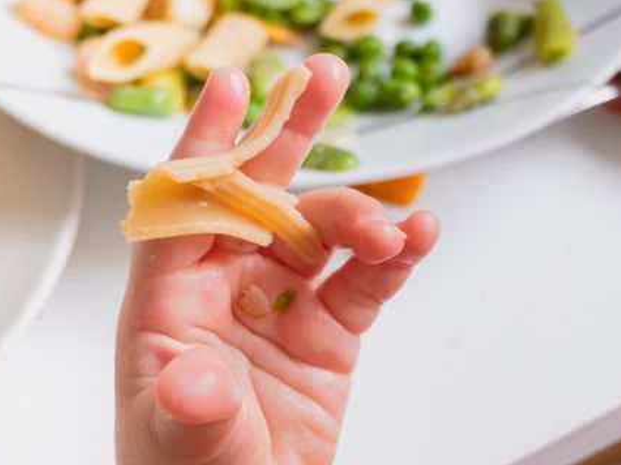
Q: please estimate depth for the tube pasta piece near 226,191
A: 44.5 centimeters
